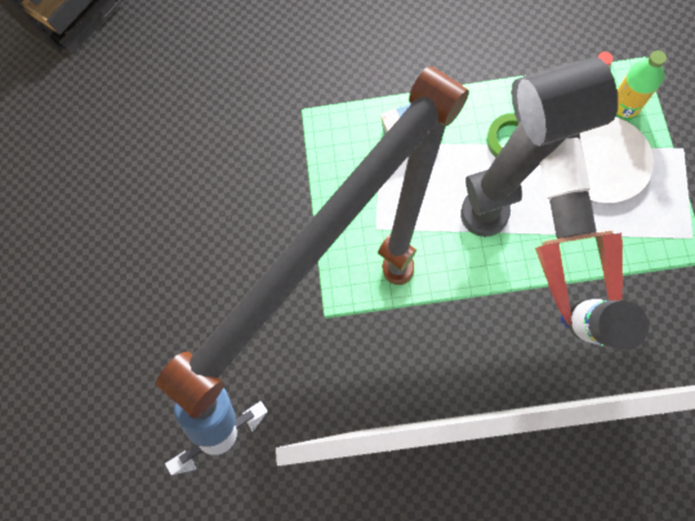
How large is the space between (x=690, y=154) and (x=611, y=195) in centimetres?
97.0

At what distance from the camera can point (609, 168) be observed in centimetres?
123.4

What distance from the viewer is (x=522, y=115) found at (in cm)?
69.5

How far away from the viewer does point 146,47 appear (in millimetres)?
2275

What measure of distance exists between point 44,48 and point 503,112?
1.93m

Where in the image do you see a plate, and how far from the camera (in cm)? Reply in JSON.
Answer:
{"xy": [616, 161], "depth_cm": 123.6}

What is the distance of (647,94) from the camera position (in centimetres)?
116.3

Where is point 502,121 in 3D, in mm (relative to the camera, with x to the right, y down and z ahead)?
(349, -312, 1269)

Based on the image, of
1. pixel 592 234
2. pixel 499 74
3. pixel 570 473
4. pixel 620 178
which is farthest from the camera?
pixel 499 74

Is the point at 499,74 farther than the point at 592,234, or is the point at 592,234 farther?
the point at 499,74

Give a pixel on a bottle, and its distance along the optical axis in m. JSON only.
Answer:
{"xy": [609, 323], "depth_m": 0.681}

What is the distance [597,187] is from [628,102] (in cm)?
19.2

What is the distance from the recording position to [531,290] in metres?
1.85

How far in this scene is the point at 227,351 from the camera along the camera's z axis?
2.211ft

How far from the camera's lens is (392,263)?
1086 mm

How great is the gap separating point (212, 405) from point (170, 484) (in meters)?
1.27

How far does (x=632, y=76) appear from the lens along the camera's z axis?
3.768 feet

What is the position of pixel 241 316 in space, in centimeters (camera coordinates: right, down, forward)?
(-12.3, 6.6, 67.6)
